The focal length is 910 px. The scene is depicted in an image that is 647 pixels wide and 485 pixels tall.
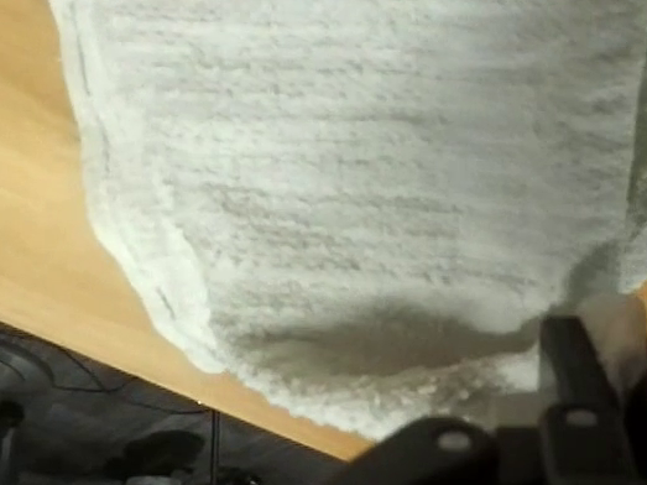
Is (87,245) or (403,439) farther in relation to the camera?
(87,245)

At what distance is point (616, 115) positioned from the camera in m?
0.155

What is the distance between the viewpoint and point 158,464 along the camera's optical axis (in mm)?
2971

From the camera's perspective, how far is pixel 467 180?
163 mm

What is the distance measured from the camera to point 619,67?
0.500 ft

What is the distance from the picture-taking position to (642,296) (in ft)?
1.024

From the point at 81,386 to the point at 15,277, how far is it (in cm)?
231.2

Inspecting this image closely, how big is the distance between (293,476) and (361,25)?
9.223 ft

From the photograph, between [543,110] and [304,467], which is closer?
[543,110]

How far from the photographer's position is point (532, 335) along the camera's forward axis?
170 mm

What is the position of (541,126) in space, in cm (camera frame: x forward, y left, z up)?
(15.8, -3.9, 2.1)

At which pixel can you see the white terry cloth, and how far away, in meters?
(365, 78), 0.163 meters

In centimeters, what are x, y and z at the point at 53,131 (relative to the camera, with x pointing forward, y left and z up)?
(30.4, 8.5, 3.5)

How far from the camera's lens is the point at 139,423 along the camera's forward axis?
2.753 metres

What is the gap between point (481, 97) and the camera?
0.158 meters

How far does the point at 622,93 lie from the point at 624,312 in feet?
0.128

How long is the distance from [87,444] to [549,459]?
3013 mm
